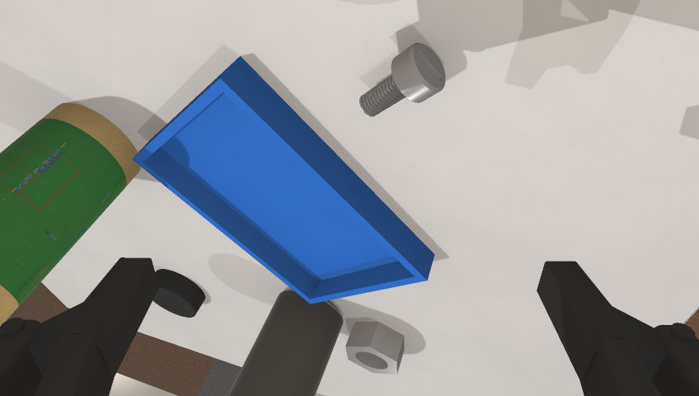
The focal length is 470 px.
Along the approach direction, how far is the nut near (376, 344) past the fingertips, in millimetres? 125 millimetres.
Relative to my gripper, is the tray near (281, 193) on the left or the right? Left.
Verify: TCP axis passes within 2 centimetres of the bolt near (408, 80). No.
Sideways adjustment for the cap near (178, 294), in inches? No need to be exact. Left: 6 inches.
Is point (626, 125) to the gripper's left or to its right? Right.
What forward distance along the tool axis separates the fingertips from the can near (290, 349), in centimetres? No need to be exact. 11 centimetres.
